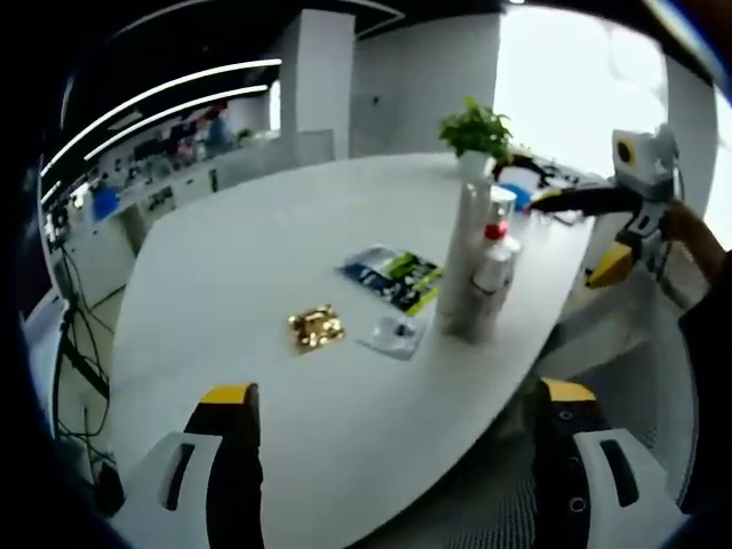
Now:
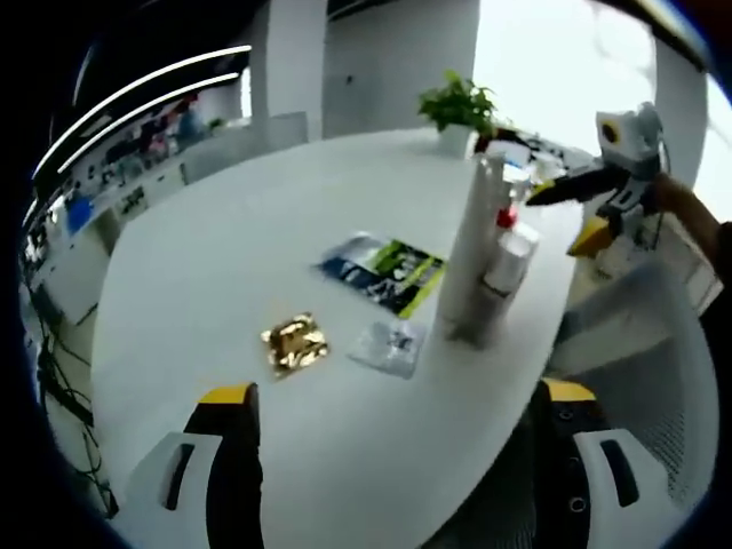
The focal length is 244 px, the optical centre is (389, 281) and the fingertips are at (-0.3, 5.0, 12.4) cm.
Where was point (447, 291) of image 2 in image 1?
[444, 290]
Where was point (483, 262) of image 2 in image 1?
[471, 266]
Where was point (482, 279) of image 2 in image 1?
[471, 280]
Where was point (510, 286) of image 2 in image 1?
[495, 286]
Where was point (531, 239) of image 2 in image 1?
[514, 248]
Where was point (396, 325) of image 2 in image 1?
[403, 320]
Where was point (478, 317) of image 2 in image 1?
[469, 312]
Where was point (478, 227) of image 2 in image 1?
[466, 237]
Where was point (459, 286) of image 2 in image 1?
[452, 286]
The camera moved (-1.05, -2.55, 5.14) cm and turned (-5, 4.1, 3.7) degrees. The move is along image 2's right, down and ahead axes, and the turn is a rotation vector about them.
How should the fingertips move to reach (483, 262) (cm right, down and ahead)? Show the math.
Same point in image 1: (471, 266)
Lens distortion: small
Corrected for the turn = (471, 266) rotated by (5, -4.1, -3.7) degrees = (451, 240)
Parallax in x = 451 - 483 = -32 px
Pixels from centre = 451 - 389 = 62 px
Depth = (focal length · move right - pixels from centre · move ahead) / parallax = (244 · (-1.05) - 62 · 5.14) / (-32) = (-256.2 - 318.68) / (-32) = -574.88 / (-32) = 18.0 cm
Right of the camera ≈ 7.3 cm
Down from the camera ≈ -1.5 cm
From the fingertips = (right, down, depth) - fingertips = (7.3, -1.5, 18.0) - (-0.3, 5.0, 12.4) = (7.6, -6.5, 5.6) cm
If I closed now, would that point be between the fingertips? no
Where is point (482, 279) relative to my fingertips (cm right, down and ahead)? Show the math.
Same point in image 1: (471, 280)
Lens distortion: small
Corrected for the turn = (471, 280) rotated by (5, -4.1, -3.7) degrees = (451, 254)
Parallax in x = 451 - 482 = -31 px
Pixels from centre = 451 - 389 = 62 px
Depth = (focal length · move right - pixels from centre · move ahead) / parallax = (244 · (-1.05) - 62 · 5.14) / (-31) = (-256.2 - 318.68) / (-31) = -574.88 / (-31) = 18.5 cm
Right of the camera ≈ 7.4 cm
Down from the camera ≈ -0.2 cm
From the fingertips = (right, down, depth) - fingertips = (7.4, -0.2, 18.5) - (-0.3, 5.0, 12.4) = (7.7, -5.2, 6.1) cm
If I closed now, would that point be between the fingertips? no
